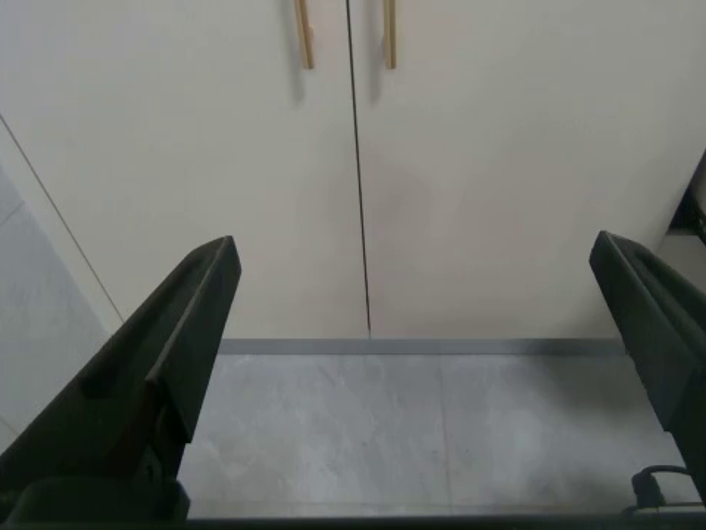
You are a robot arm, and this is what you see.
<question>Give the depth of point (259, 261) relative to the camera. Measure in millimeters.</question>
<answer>~690 mm</answer>
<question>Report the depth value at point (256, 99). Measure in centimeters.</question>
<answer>~52.8 cm</answer>
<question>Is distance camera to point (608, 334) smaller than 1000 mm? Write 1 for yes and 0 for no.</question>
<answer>1</answer>
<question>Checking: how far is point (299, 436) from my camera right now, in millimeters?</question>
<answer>~793 mm</answer>
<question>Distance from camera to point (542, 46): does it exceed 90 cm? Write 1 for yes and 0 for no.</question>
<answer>0</answer>
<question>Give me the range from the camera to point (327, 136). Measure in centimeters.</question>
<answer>~55.2 cm</answer>
